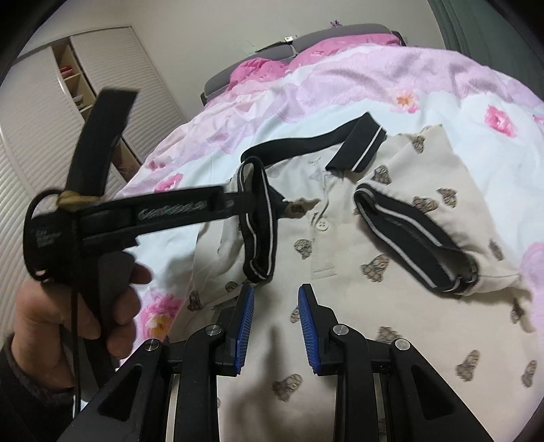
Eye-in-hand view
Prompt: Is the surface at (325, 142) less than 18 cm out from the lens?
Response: nope

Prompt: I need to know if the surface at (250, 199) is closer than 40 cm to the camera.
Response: yep

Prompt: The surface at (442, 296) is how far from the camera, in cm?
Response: around 9.7 cm

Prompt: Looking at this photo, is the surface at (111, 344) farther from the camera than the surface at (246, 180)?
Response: nope

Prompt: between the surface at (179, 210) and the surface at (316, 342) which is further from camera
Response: the surface at (179, 210)

